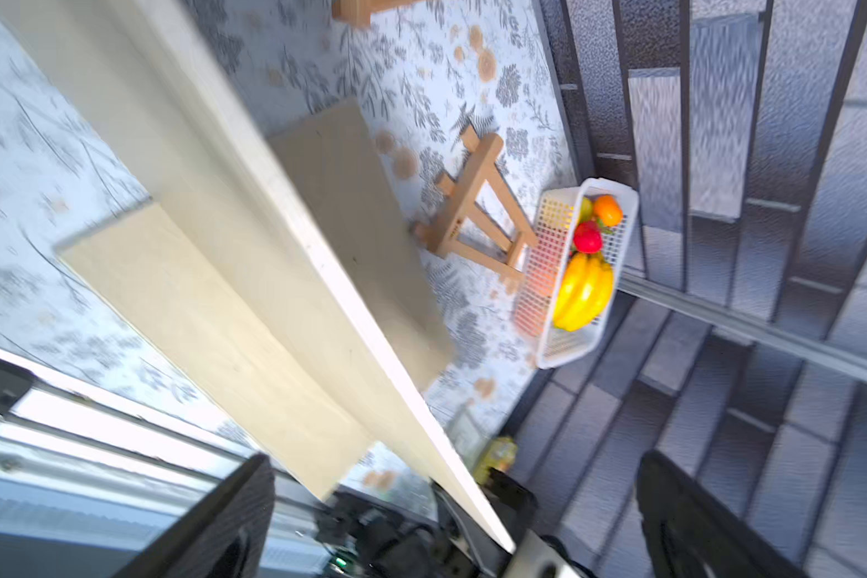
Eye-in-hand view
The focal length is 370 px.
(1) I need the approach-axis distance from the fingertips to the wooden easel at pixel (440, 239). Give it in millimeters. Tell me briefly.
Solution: Close to 426 mm.
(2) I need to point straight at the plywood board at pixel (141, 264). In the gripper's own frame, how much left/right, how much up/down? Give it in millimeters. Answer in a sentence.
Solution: You'd move 282 mm to the left and 71 mm down.
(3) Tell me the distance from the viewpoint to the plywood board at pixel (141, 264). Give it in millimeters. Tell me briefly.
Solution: Around 339 mm.
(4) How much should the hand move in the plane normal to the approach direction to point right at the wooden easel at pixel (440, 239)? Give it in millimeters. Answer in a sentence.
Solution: Aligning the claw with the wooden easel at pixel (440, 239) in the tool frame takes 15 mm to the left and 133 mm down.
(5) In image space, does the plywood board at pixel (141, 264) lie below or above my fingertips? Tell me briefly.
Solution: The plywood board at pixel (141, 264) appears above the fingertips in the photo.
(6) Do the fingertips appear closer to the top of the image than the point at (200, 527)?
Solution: Yes.
